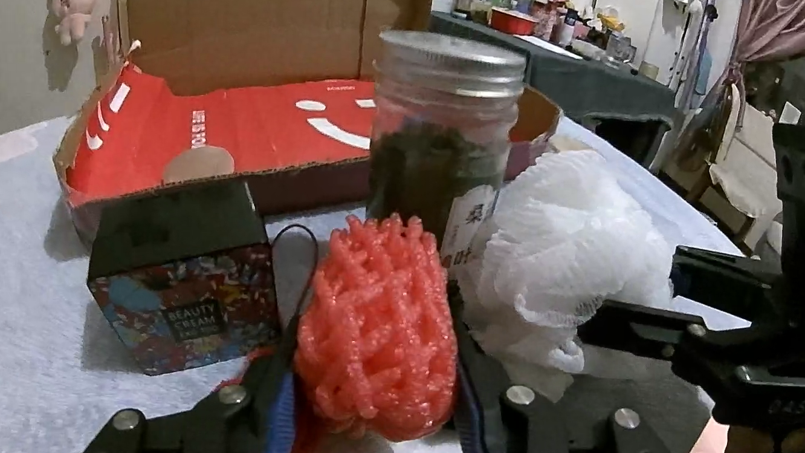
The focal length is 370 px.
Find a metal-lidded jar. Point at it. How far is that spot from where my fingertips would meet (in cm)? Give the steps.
Where the fingertips would meet: at (374, 327), depth ≈ 13.1 cm
Metal-lidded jar: at (446, 96), depth ≈ 11.1 cm
Forward = object depth − fingertip depth = 11.1 − 13.1 = -2.0 cm
Right of the fingertips ≈ 2.3 cm
Down from the fingertips ≈ -7.8 cm
Straight-line distance = √(forward² + right² + down²) = √((-2.0)² + 2.3² + (-7.8)²) = 8.4 cm
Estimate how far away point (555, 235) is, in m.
0.12
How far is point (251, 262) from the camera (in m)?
0.12
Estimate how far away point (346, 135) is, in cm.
32.0
